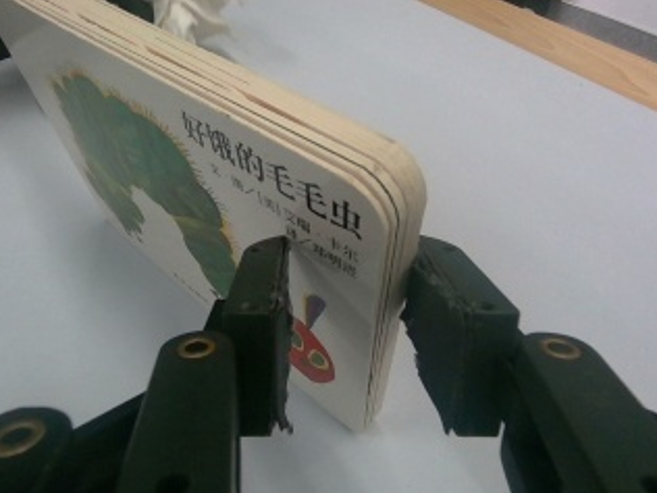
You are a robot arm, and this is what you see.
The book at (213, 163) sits 9 cm from the camera.
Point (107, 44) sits 9 cm from the camera.
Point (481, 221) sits 24 cm from the camera.
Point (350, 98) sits 31 cm from the camera.
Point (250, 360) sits 7 cm from the camera.
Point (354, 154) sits 7 cm from the camera.
